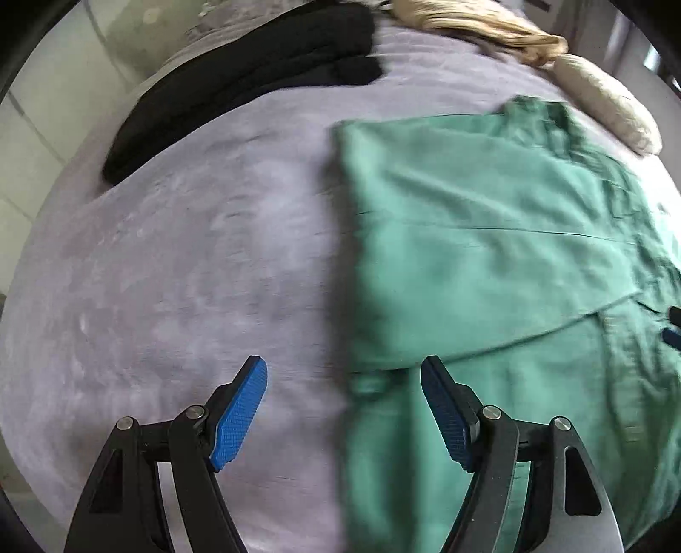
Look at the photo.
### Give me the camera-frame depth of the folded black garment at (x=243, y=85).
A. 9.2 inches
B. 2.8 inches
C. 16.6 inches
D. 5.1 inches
A

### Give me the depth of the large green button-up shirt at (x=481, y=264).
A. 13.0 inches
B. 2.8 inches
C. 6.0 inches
C

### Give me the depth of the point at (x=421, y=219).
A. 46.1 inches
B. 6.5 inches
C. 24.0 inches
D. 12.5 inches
B

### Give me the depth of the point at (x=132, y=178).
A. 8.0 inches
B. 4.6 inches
A

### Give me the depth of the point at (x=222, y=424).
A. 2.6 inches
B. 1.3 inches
A

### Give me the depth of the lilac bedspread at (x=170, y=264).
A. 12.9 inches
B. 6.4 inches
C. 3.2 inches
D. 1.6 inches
B

